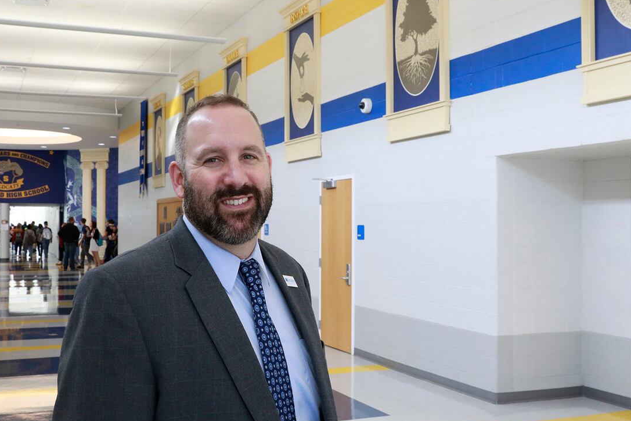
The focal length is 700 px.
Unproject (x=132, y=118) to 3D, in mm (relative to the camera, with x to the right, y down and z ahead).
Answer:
(-5202, -2609, 19745)

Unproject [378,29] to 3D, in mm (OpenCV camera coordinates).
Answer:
(679, -1962, 7710)

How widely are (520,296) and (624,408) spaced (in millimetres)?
1196

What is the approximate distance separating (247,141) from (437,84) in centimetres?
551

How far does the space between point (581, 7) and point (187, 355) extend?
4.82m

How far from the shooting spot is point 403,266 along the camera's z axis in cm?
725

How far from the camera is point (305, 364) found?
1548 mm

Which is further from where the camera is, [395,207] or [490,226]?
[395,207]

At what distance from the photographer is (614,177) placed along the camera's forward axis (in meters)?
6.10

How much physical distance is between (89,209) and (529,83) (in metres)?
22.7

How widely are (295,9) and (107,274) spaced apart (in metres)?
8.82

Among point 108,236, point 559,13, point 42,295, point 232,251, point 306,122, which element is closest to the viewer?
point 232,251

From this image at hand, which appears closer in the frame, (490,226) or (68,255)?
(490,226)

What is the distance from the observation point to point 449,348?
652 cm

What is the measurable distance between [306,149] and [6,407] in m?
5.05

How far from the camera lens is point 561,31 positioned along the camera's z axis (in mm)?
5431

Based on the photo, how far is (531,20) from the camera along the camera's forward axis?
18.7 feet

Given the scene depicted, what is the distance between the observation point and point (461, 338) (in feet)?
20.9

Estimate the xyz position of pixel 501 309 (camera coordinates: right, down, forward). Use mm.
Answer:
(1548, 827, 5976)

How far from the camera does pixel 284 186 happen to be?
33.3 feet

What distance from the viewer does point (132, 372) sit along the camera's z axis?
1.23m

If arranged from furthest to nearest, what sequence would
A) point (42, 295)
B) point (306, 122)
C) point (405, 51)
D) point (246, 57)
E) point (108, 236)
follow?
1. point (108, 236)
2. point (42, 295)
3. point (246, 57)
4. point (306, 122)
5. point (405, 51)

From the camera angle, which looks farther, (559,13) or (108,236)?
(108,236)
